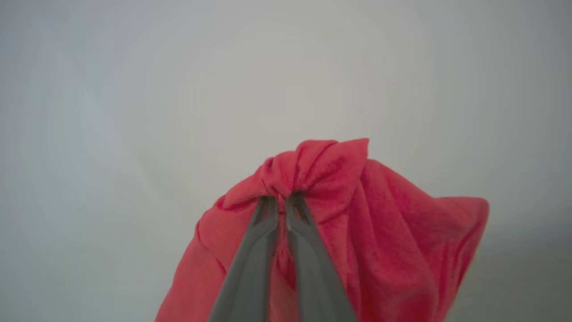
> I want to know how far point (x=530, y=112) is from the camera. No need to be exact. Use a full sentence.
The distance from the camera to point (x=530, y=112) is 0.37m.
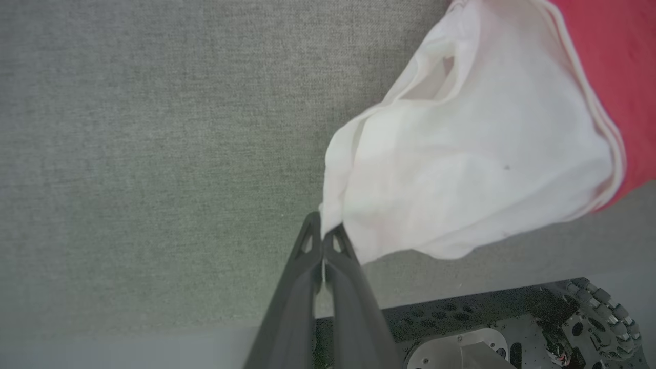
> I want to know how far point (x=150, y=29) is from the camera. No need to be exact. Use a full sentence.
The distance from the camera to point (x=150, y=29) is 0.12m.
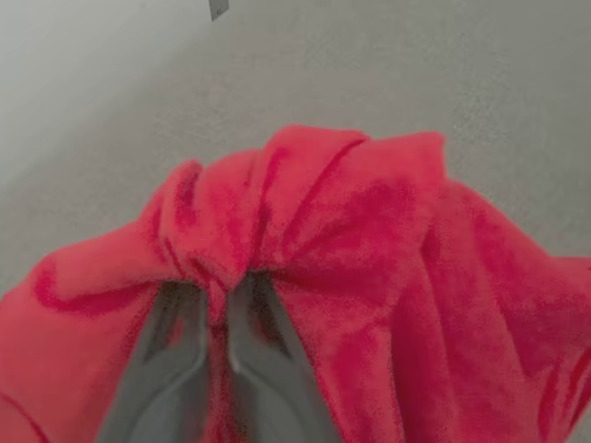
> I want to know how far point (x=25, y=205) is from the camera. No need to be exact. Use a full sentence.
The distance from the camera to point (x=25, y=205) is 0.40m.
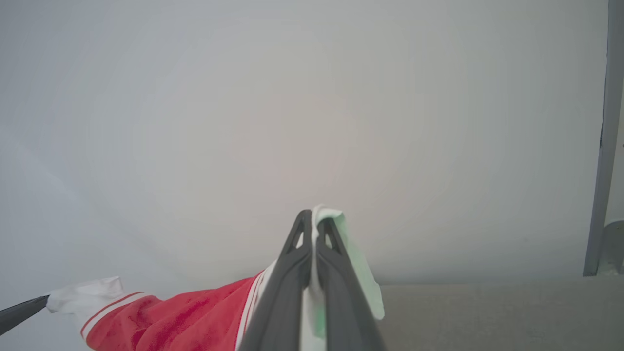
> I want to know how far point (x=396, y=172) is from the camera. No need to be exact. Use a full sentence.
The distance from the camera to point (x=396, y=172) is 0.46m.
